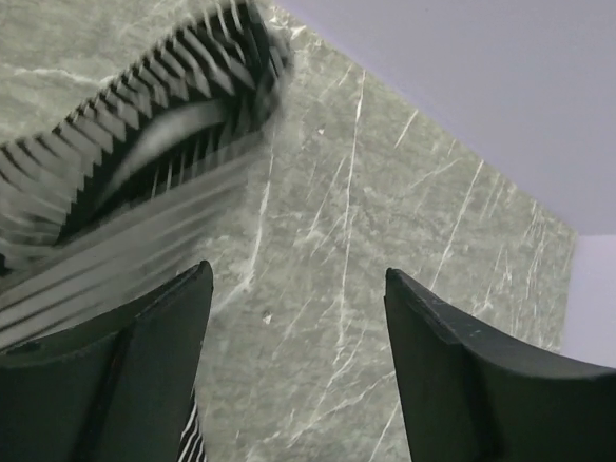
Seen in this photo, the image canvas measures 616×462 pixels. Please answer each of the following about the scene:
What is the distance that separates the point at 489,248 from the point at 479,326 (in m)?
0.55

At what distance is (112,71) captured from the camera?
1.022 feet

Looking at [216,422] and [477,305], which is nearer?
[216,422]

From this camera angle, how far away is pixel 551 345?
702mm

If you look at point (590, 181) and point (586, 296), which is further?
point (586, 296)

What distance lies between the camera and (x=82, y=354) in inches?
2.76

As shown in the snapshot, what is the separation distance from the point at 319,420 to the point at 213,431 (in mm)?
114

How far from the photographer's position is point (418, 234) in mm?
508

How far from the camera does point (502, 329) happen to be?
24.23 inches

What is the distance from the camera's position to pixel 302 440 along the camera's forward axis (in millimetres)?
407

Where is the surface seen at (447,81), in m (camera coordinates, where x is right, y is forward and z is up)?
(0.156, 0.455, 0.167)

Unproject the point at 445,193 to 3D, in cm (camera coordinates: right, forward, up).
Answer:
(18.1, 53.9, 4.9)

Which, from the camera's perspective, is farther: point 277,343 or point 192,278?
point 277,343

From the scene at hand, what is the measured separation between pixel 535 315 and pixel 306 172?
49.8 cm

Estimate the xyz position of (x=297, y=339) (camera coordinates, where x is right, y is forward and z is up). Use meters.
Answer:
(-0.010, 0.405, -0.106)

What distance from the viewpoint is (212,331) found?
35.5 centimetres

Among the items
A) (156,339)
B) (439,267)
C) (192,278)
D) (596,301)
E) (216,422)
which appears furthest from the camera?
(596,301)

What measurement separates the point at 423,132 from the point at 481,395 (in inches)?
19.26

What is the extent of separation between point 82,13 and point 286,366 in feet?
1.11

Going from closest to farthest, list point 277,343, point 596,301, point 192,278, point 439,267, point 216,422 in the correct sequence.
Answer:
point 192,278 → point 216,422 → point 277,343 → point 439,267 → point 596,301

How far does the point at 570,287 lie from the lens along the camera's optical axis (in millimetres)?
748

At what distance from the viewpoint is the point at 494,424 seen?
0.06 meters

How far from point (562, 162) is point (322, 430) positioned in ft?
1.52
